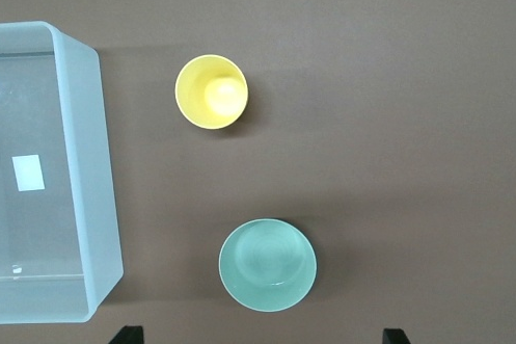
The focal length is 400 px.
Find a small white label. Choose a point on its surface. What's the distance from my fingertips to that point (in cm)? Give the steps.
Where the fingertips would meet: at (265, 334), depth ≈ 16.4 cm
Small white label: at (25, 164), depth ≈ 52.2 cm
Forward = object depth - fingertip depth = 52.2 - 16.4 = 35.8 cm
Right of the fingertips ≈ -33.7 cm
Down from the fingertips ≈ -8.5 cm
Straight-line distance = √(forward² + right² + down²) = √(35.8² + (-33.7)² + (-8.5)²) = 49.9 cm
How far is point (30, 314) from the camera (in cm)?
46.0
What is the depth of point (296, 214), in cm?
52.7
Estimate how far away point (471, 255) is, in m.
0.530
